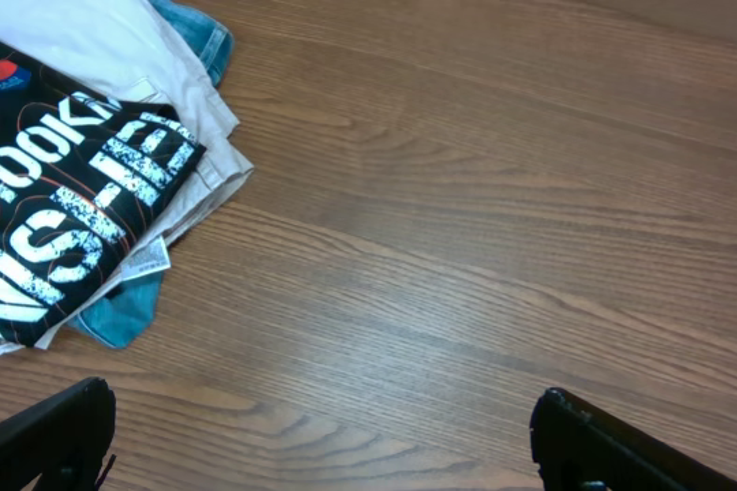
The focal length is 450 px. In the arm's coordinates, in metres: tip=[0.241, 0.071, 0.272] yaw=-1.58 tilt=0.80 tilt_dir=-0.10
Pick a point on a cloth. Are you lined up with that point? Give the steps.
Cloth: at (96, 36)
Where the gripper would land if lowered vertically: (290, 402)
Error right in the picture: about -0.165 m
Error up in the picture: about 0.270 m
Picture right, in the arm's axes = (cos(yaw), sin(yaw)) = (cos(-1.58), sin(-1.58)) = (-0.009, -1.000)
Picture up, in the arm's axes = (-sin(yaw), cos(yaw)) = (1.000, -0.009)
Move = error right * picture right + error up * picture up = -0.165 * (-0.009, -1.000) + 0.270 * (1.000, -0.009) = (0.271, 0.163) m
New position = tip + move = (0.241, 0.071) + (0.271, 0.163) = (0.512, 0.234) m
Length of the move = sqrt(0.271^2 + 0.163^2) = 0.316 m
Lined up (within 0.02 m)? 0.316 >= 0.02, so no
